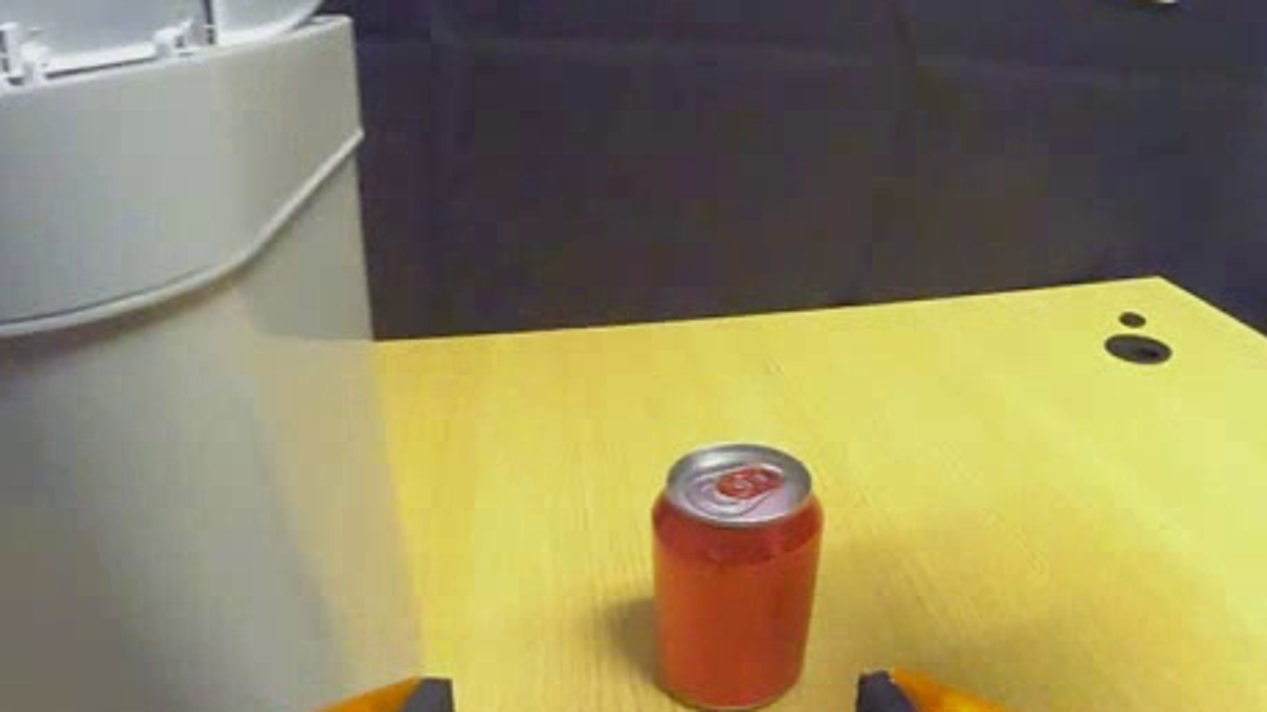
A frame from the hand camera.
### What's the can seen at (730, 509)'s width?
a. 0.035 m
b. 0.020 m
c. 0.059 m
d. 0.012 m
c. 0.059 m

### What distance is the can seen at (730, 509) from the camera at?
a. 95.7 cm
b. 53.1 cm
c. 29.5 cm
c. 29.5 cm

